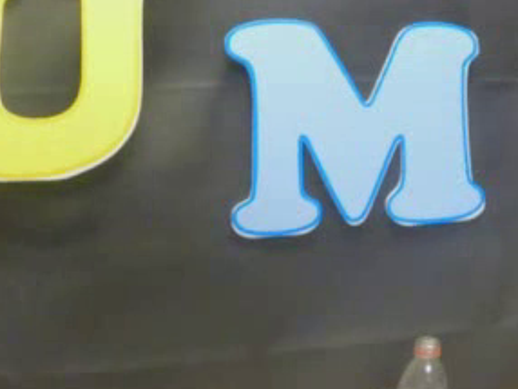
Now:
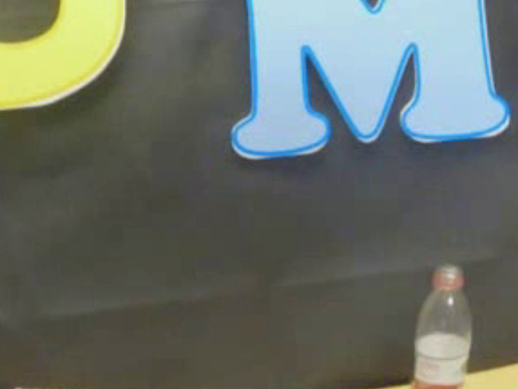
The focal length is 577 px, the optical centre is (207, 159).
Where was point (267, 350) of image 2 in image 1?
out of view
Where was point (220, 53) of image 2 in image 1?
[224, 138]
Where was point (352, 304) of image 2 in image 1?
[336, 371]
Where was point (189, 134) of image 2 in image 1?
[191, 210]
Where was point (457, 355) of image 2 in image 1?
out of view
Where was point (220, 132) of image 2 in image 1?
[220, 212]
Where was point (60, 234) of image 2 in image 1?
[67, 297]
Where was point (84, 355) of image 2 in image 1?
out of view
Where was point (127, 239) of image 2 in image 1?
[130, 305]
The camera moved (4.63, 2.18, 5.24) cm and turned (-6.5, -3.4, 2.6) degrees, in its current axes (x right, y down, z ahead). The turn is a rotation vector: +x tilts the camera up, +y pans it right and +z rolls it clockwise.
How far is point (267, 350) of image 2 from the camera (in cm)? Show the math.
Match in image 1: out of view, so can't triangulate
Depth ≈ 66.9 cm
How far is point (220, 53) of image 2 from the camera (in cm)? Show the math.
Match in image 1: (224, 138)
Lens distortion: too large to triangulate
Depth ≈ 62.7 cm
